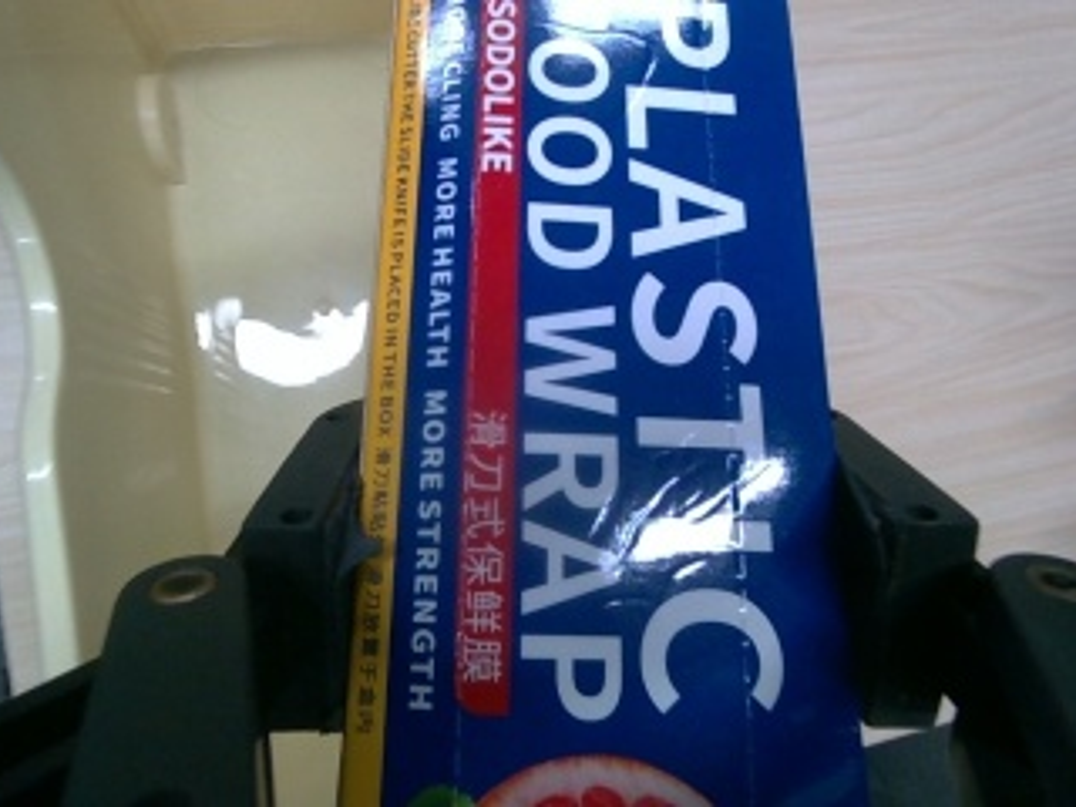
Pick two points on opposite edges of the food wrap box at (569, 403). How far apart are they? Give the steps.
Real size ≈ 5.6 cm
Edge pixels: (368, 403), (825, 403)
Apparent size = 825 − 368 = 457 px
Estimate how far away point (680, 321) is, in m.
0.091
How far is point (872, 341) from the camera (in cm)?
43.5
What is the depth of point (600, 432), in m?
0.086
